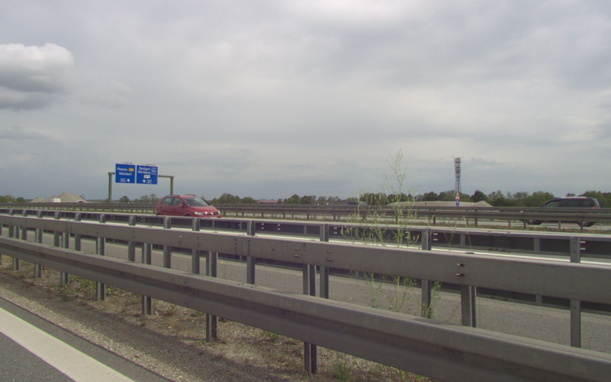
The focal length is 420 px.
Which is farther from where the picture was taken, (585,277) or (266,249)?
(266,249)

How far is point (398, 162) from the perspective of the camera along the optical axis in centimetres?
407

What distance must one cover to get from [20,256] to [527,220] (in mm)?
18645

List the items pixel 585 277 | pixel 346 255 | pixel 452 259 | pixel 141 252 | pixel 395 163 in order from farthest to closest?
1. pixel 141 252
2. pixel 346 255
3. pixel 452 259
4. pixel 585 277
5. pixel 395 163

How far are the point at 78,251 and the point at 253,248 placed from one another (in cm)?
474

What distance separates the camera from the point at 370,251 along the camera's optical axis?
11196mm

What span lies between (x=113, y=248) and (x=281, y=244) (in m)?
5.02

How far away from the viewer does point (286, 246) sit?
12598 millimetres

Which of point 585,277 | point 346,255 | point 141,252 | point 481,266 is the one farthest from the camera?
point 141,252

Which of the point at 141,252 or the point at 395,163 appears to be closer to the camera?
the point at 395,163

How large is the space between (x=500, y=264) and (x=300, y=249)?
198 inches

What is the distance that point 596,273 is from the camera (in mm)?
8081

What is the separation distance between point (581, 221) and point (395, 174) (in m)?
16.5

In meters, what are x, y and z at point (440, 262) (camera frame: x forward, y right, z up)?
(9.55, 2.98, -1.54)

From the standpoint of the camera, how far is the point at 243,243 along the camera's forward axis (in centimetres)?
1347

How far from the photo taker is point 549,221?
19.9 meters

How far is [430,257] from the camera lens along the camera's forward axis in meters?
10.1

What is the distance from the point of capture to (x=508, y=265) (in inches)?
361

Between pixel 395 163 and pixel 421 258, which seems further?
pixel 421 258

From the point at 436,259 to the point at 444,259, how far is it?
11.8 inches

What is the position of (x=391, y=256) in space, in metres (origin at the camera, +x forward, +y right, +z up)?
(10.38, 2.06, -1.53)

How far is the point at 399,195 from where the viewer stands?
4014mm

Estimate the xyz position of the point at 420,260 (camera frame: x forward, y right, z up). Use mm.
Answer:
(9723, 2590, -1527)
